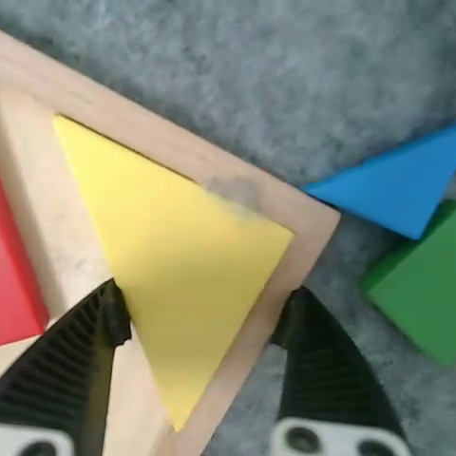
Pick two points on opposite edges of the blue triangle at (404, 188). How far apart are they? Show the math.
Real span: about 2.3 cm
Opposite edges: (389, 151), (422, 232)
Span in the image = sqrt((422 - 389)^2 + (232 - 151)^2) = 87 px
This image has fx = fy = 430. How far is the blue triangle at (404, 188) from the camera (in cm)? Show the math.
Depth = focal length * real span / span in the image = 430 * 2.3 / 87 = 11.4 cm
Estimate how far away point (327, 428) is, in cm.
7.4
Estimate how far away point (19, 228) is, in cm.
11.9
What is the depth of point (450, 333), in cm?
12.5
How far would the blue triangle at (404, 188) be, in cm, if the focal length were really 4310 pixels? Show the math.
Depth = focal length * real span / span in the image = 4310 * 2.3 / 87 = 113.9 cm
